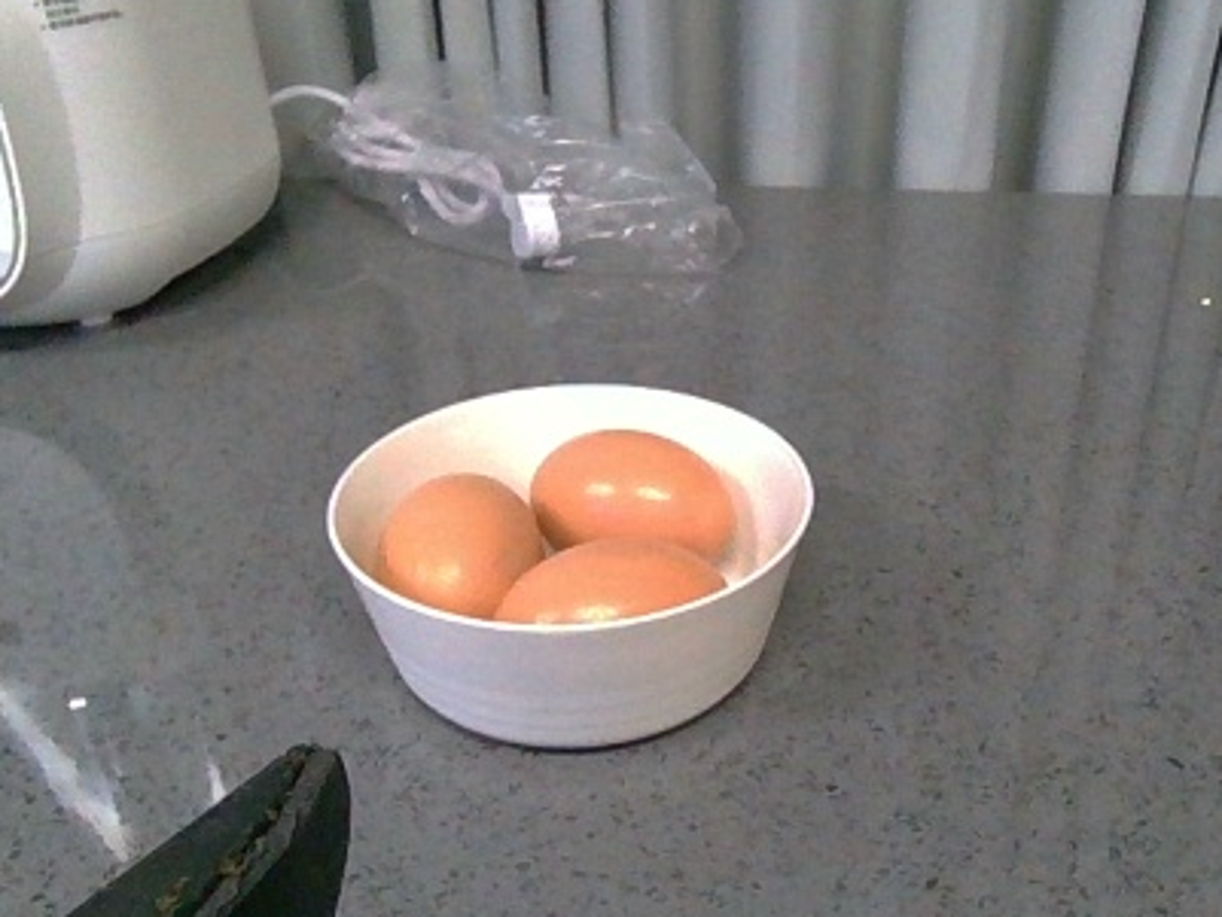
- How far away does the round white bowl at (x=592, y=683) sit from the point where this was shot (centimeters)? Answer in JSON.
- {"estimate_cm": 26.5}
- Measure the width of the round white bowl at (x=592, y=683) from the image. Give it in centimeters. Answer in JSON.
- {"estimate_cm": 10.6}
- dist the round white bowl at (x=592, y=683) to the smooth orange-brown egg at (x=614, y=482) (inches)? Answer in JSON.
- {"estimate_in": 2.9}
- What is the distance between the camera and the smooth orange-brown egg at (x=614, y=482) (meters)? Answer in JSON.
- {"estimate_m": 0.322}
